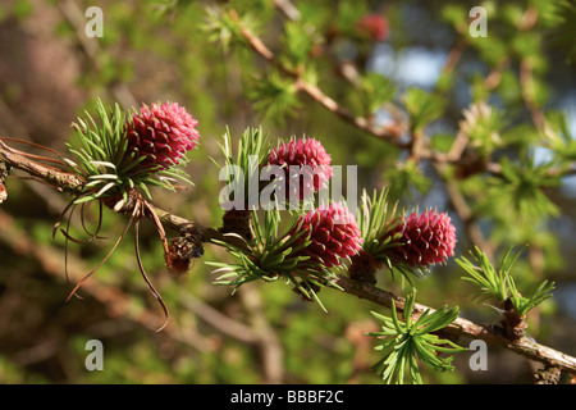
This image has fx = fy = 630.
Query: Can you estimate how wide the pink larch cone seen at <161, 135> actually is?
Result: 1.2 centimeters
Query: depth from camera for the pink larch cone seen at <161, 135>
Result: 11.7 centimeters
